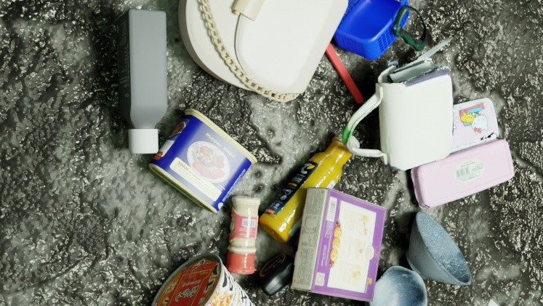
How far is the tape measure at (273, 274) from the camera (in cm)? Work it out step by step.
Endpoints: (276, 254), (276, 293)
Actual size ≈ 5.5 cm
Size in pixels = 293 − 254 = 39 px
Focal length ≈ 670 px
Distance = focal length × actual size / size in pixels = 670 × 5.5 / 39 = 94.5 cm
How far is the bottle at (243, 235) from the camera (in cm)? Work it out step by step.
Endpoints: (245, 195), (240, 274)
Actual size ≈ 11.0 cm
Size in pixels = √((245 − 240)² + (274 − 195)²) = 79 px
Distance = focal length × actual size / size in pixels = 670 × 11.0 / 79 = 93.3 cm
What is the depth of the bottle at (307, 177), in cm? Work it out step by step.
Endpoints: (344, 145), (269, 233)
Actual size ≈ 17.0 cm
Size in pixels = √((344 − 269)² + (233 − 145)²) = 116 px
Distance = focal length × actual size / size in pixels = 670 × 17.0 / 116 = 98.2 cm
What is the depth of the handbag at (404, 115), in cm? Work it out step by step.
Endpoints: (342, 134), (452, 134)
Actual size ≈ 16.3 cm
Size in pixels = 452 − 342 = 110 px
Distance = focal length × actual size / size in pixels = 670 × 16.3 / 110 = 99.3 cm
